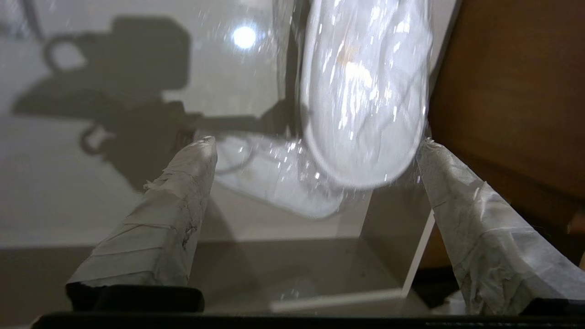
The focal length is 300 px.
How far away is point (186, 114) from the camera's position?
1.350ft

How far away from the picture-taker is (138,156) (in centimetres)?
42.2

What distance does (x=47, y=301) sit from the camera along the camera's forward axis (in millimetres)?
358

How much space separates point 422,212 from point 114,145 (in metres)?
0.468

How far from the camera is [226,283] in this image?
1.437 ft

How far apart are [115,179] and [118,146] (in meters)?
0.050

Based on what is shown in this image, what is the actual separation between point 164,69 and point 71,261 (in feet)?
0.998

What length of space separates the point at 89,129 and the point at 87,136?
0.035 ft

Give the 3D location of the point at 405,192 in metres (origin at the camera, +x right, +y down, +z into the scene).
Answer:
(0.188, 0.047, 0.504)

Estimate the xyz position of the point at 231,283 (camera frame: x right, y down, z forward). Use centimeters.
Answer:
(-9.4, 17.8, 43.8)

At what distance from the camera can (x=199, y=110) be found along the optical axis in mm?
411

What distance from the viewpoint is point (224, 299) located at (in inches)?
16.15

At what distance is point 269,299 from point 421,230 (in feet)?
0.835

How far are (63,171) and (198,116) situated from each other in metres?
0.198

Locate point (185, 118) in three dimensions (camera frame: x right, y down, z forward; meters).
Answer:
(-0.153, -0.065, 0.413)

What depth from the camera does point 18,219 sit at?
0.409 meters

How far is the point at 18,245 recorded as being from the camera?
0.422 m

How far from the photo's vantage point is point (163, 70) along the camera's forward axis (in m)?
0.383
